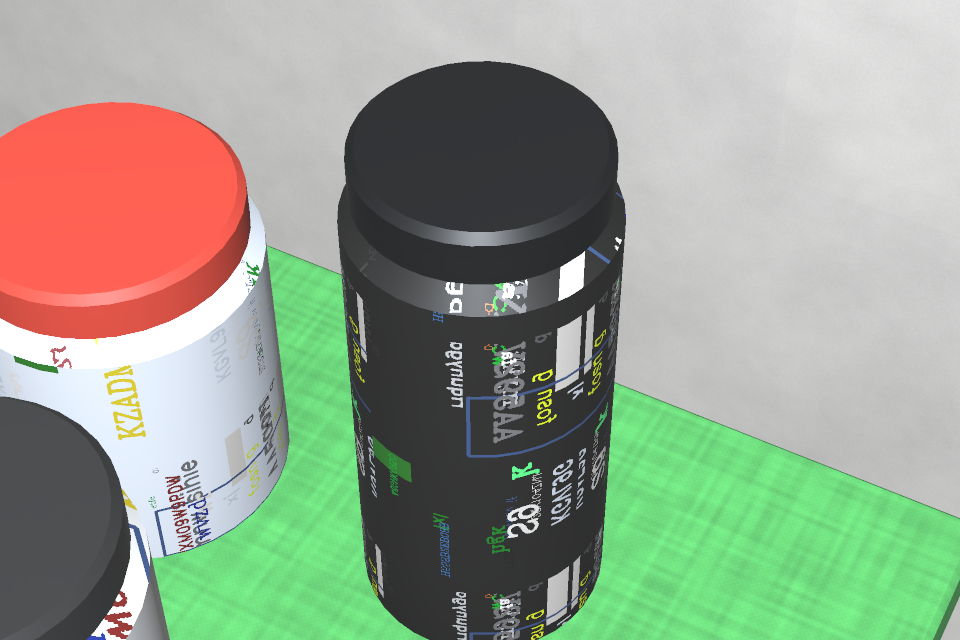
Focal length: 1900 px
Of pixel [211, 466] and the jar at [482, 345], the one with the larger depth is pixel [211, 466].
Of pixel [347, 196] and pixel [133, 484], the one with the larger depth is pixel [133, 484].
Of pixel [599, 345] and pixel [197, 558], the one with the larger depth is pixel [197, 558].
Of pixel [100, 430] and pixel [631, 381], the one with the larger depth is pixel [631, 381].
distance from the jar at [482, 345] to pixel [347, 196] is roughly 1.7 in
The Euclidean distance from pixel [631, 381] to pixel [211, 466] measures 15.4 in.
